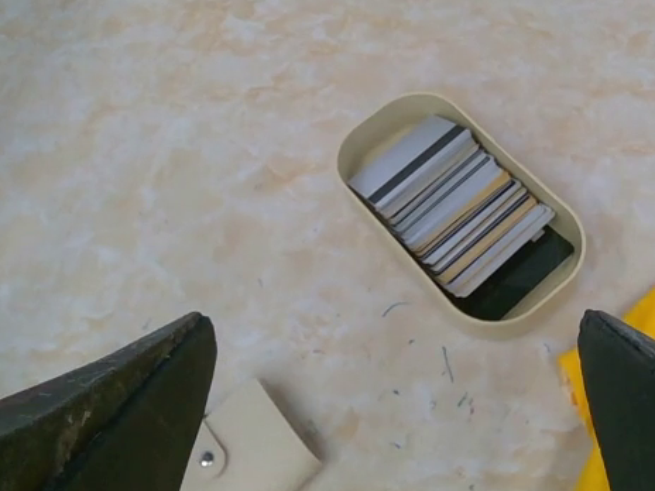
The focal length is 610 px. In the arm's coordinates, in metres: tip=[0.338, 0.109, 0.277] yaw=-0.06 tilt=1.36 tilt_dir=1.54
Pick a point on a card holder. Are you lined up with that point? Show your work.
Card holder: at (384, 127)
Spot straight below the gripper: (468, 468)
Gap right in the picture ≈ -0.050 m
Gap up in the picture ≈ 0.241 m
Picture right, in the arm's axes = (cos(yaw), sin(yaw)) = (cos(-0.06), sin(-0.06)) = (0.998, -0.060)
Picture up, in the arm's axes = (-sin(yaw), cos(yaw)) = (0.060, 0.998)
Move = gap right × picture right + gap up × picture up = -0.050 × (0.998, -0.060) + 0.241 × (0.060, 0.998) = (-0.035, 0.244) m
New position = tip + move = (0.338, 0.109) + (-0.035, 0.244) = (0.303, 0.353) m
Length of the move = √((-0.035)² + 0.244²) = 0.246 m
Lined up (within 0.02 m)? 0.246 ≥ 0.02, so no
